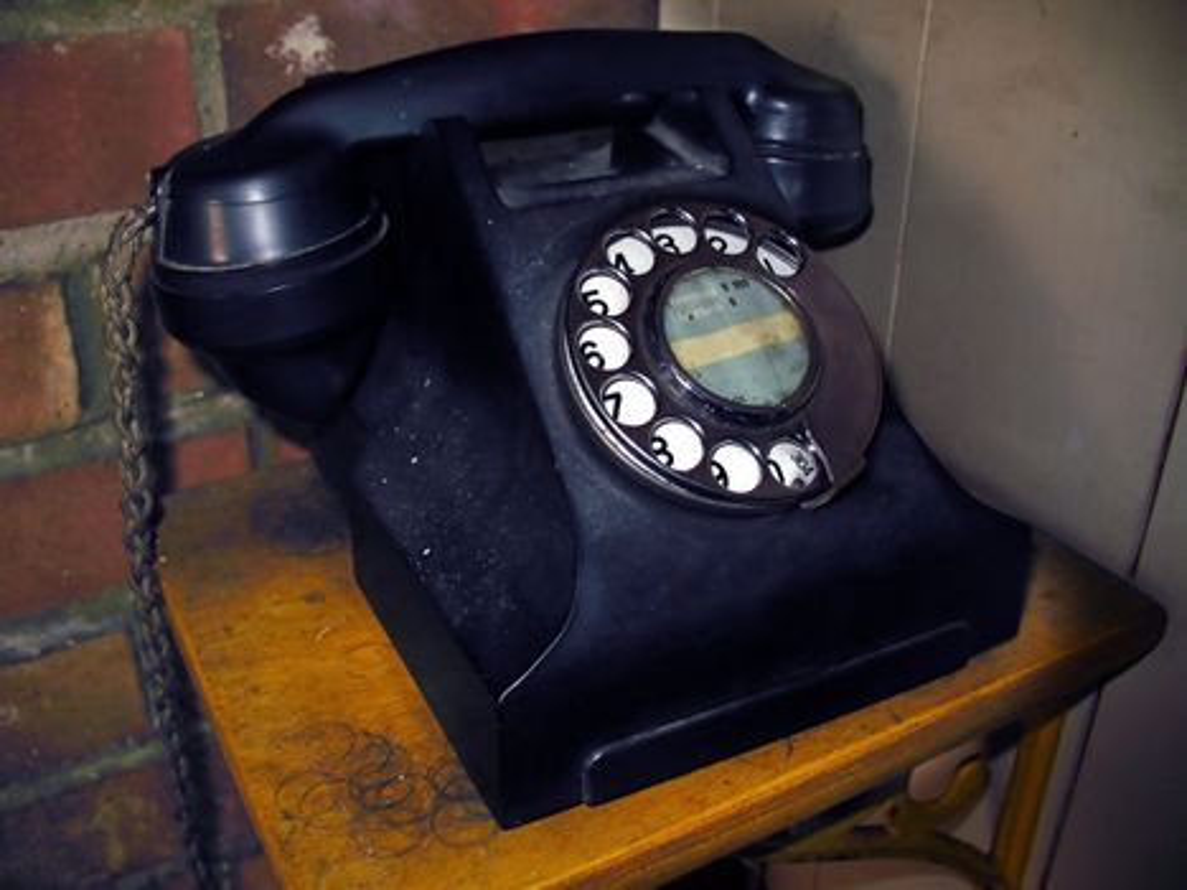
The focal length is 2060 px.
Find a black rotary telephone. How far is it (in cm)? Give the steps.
Pixel: (593, 397)
Opposite edges: (311, 85), (868, 695)
Size in pixels = sqrt((868 - 311)^2 + (695 - 85)^2) = 826 px
True size ≈ 21.2 cm
Depth = focal length * true size / size in pixels = 2060 * 21.2 / 826 = 52.9 cm
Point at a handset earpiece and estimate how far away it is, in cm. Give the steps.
Pixel: (273, 265)
Opposite edges: (224, 138), (329, 418)
Size in pixels = sqrt((329 - 224)^2 + (418 - 138)^2) = 299 px
True size ≈ 7.6 cm
Depth = focal length * true size / size in pixels = 2060 * 7.6 / 299 = 52.4 cm
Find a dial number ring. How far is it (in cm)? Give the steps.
Pixel: (677, 403)
Opposite edges: (631, 214), (748, 507)
Size in pixels = sqrt((748 - 631)^2 + (507 - 214)^2) = 315 px
True size ≈ 8.0 cm
Depth = focal length * true size / size in pixels = 2060 * 8.0 / 315 = 52.3 cm
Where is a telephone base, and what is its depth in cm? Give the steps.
Pixel: (710, 677)
Opposite edges: (435, 708), (1025, 570)
Size in pixels = sqrt((1025 - 435)^2 + (708 - 570)^2) = 606 px
True size ≈ 15.1 cm
Depth = focal length * true size / size in pixels = 2060 * 15.1 / 606 = 51.3 cm
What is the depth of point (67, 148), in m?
0.618
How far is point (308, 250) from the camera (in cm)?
51.9
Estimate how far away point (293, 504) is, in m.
0.642
